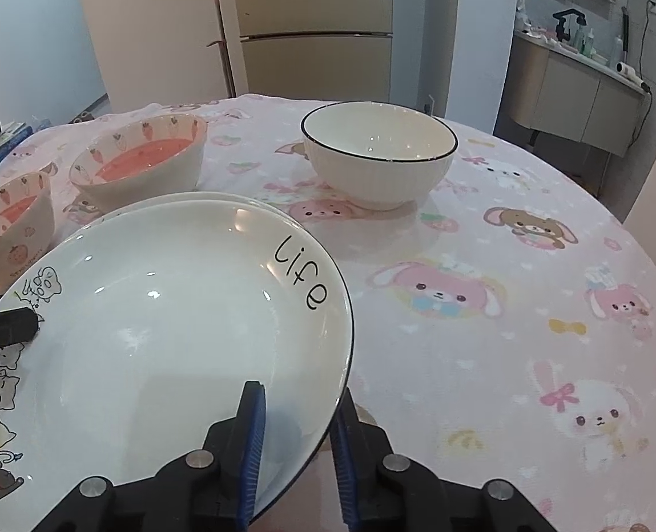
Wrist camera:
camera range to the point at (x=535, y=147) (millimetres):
1749
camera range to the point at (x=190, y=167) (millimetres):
245
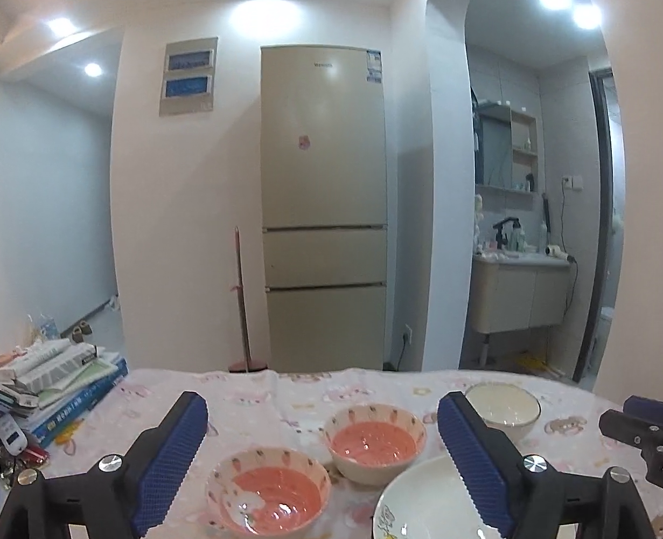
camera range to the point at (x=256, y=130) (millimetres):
1678
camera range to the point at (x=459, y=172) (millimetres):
1473
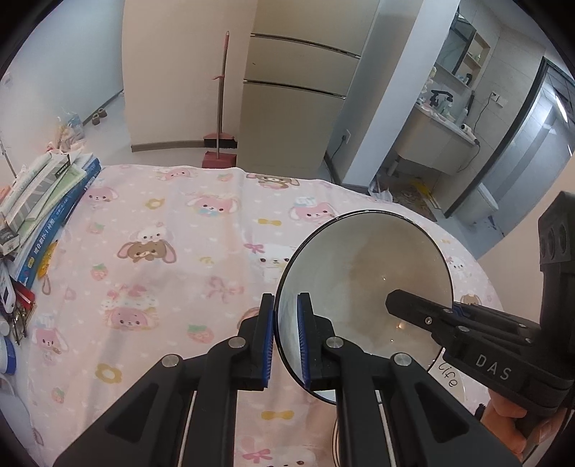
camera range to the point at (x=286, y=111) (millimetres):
978
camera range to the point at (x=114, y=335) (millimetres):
185
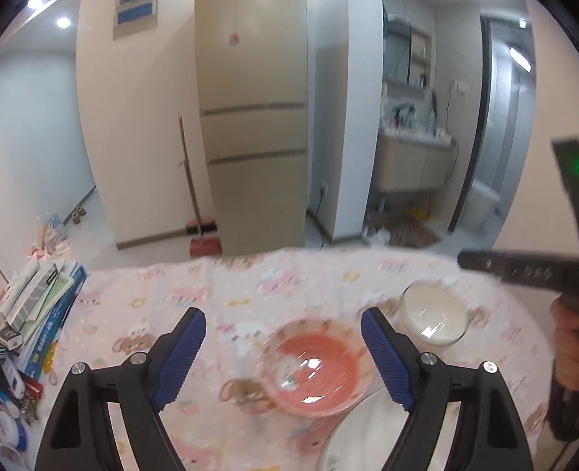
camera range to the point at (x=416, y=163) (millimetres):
1483
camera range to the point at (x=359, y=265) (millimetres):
446
